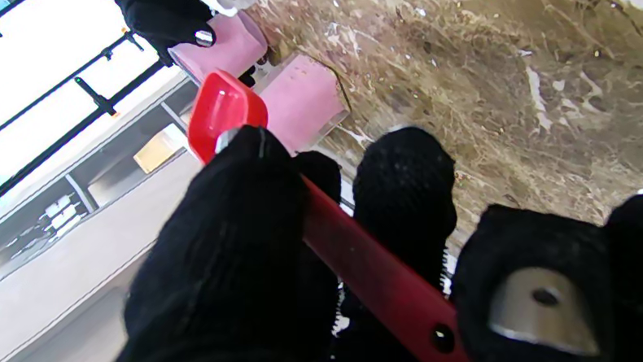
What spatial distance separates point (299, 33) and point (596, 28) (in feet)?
0.825

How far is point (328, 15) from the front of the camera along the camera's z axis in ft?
1.026

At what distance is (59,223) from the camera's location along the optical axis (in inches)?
36.99

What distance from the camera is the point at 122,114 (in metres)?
1.060

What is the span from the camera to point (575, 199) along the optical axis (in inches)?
9.90

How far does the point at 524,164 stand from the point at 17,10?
2.610 metres

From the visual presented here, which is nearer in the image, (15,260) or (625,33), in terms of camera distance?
(625,33)

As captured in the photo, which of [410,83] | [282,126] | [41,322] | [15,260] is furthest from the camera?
[15,260]

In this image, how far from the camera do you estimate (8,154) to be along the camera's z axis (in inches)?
77.16

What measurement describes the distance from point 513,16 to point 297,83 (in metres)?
0.220

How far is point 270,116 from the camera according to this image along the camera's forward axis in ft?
1.242

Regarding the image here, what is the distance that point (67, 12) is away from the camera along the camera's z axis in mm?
2170

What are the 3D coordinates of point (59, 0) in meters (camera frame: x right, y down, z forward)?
(-1.221, -0.841, 2.206)

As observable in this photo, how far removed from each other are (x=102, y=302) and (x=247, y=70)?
0.462 metres

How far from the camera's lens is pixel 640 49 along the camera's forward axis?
0.154m

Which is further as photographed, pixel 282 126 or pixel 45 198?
pixel 45 198

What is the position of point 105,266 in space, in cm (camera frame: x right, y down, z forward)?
(-35.9, 14.4, 76.4)

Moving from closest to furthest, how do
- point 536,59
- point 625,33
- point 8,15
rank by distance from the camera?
1. point 625,33
2. point 536,59
3. point 8,15

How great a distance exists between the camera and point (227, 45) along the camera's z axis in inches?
17.79

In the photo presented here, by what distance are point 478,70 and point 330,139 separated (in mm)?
308

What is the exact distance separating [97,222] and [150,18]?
56.1 cm

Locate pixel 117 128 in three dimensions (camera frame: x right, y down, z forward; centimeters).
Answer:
(-45.5, -11.6, 104.2)

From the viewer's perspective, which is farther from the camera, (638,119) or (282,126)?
(282,126)
